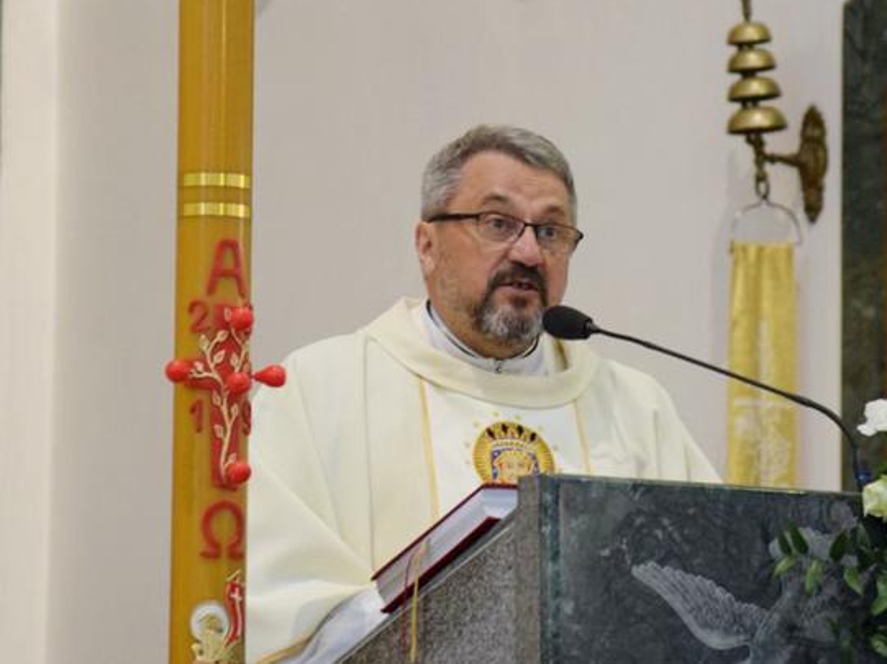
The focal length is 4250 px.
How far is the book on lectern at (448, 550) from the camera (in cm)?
648.4
